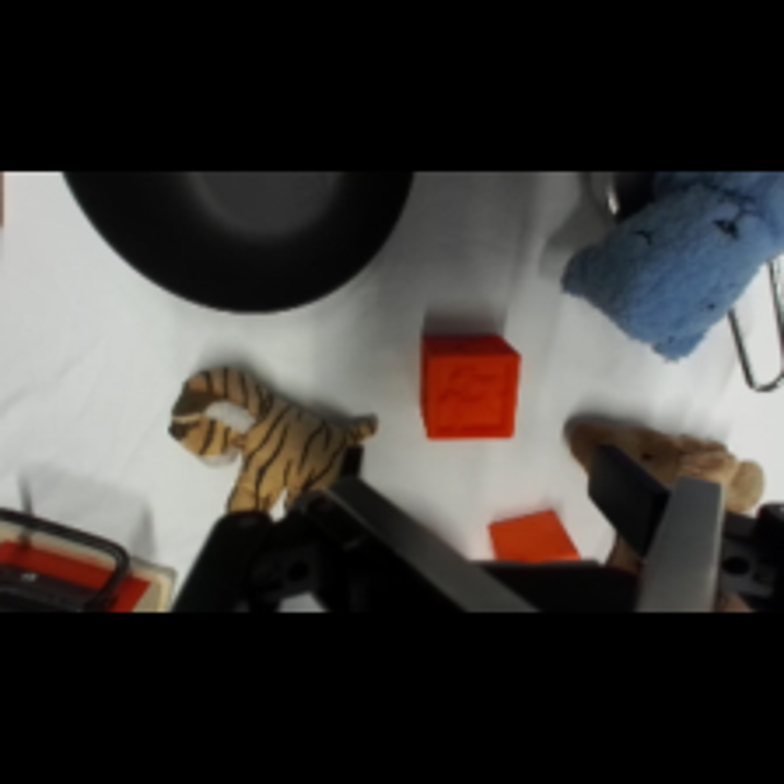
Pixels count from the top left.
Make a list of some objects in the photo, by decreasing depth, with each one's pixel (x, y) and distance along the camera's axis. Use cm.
1. orange square block: [537, 537], 33.5 cm
2. brown plush toy: [659, 456], 29.5 cm
3. black bowl: [218, 239], 26.6 cm
4. orange square block: [470, 386], 26.5 cm
5. striped tiger toy: [218, 418], 26.2 cm
6. blue cloth: [680, 264], 19.9 cm

